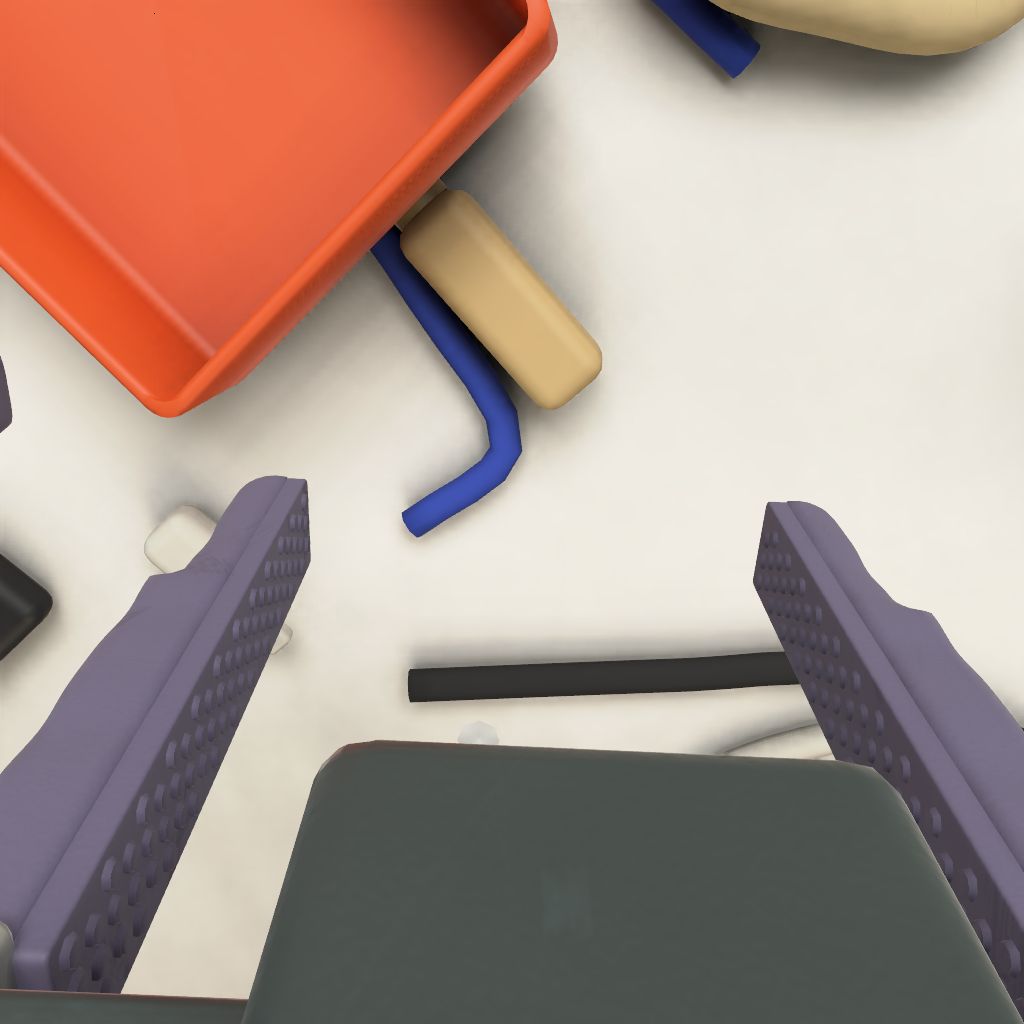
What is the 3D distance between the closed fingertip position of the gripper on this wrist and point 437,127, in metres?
0.159

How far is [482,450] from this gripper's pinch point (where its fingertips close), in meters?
0.240

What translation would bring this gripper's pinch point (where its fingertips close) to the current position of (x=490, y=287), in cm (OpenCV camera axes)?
(-1.2, -8.6, 17.5)

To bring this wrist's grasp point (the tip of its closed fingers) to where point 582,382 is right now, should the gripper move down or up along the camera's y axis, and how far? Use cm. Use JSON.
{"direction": "up", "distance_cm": 5.3}

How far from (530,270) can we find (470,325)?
0.030 meters

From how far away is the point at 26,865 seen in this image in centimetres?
8.1

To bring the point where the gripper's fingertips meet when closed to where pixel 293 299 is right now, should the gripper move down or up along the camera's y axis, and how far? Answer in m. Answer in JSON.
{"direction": "up", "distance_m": 0.071}

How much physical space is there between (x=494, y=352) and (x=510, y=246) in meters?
0.040

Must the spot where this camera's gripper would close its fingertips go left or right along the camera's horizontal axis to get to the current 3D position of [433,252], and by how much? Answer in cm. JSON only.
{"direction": "left", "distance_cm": 3.3}

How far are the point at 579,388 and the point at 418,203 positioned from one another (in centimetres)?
9.0

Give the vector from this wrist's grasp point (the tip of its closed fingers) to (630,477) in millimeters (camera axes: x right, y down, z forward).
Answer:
(48, -19, 243)

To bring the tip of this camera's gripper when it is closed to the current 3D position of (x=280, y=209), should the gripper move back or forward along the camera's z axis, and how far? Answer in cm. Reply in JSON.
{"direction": "forward", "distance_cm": 17.0}

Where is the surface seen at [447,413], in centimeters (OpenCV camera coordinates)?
(-2.8, -4.2, 40.0)

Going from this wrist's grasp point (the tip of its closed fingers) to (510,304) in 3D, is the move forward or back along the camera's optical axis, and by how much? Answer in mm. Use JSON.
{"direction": "forward", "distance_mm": 177}

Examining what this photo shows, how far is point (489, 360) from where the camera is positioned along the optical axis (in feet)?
1.279

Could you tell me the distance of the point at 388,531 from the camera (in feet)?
1.387

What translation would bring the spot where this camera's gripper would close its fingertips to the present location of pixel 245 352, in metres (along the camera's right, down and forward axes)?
(-0.092, -0.056, 0.140)

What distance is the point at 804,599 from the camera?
5.61 inches

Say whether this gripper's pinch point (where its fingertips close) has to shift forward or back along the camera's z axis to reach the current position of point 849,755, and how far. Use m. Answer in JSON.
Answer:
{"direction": "back", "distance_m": 0.047}

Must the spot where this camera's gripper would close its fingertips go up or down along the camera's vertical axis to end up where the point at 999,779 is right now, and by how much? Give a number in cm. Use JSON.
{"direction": "down", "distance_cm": 2.5}
